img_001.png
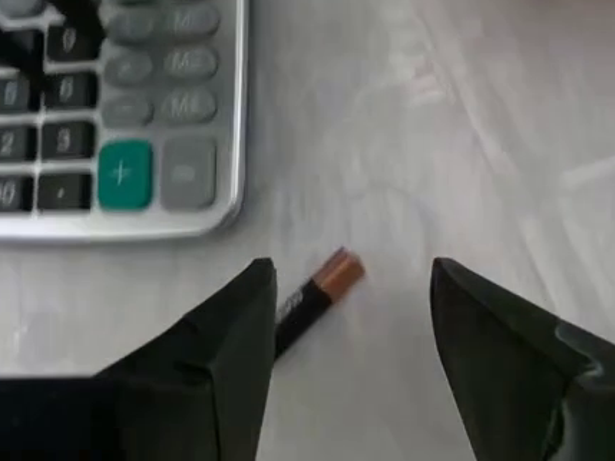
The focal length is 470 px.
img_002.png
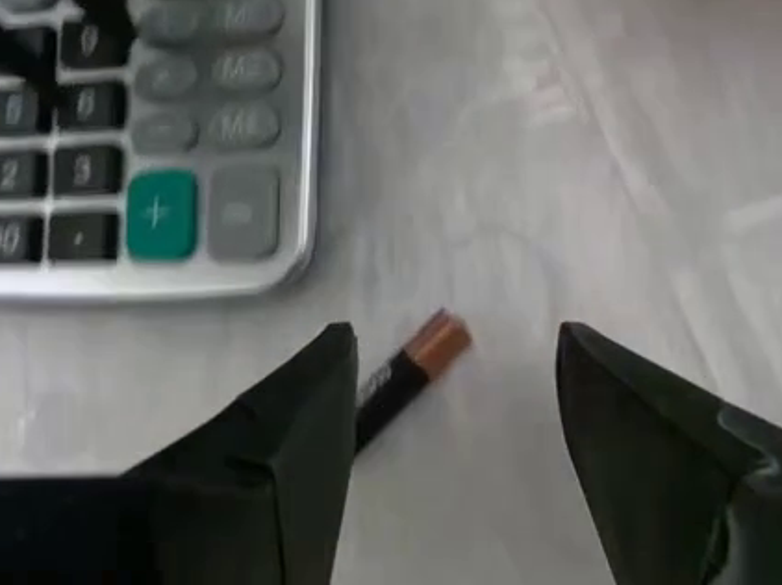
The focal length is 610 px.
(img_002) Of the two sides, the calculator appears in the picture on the left.
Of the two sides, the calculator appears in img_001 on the left.
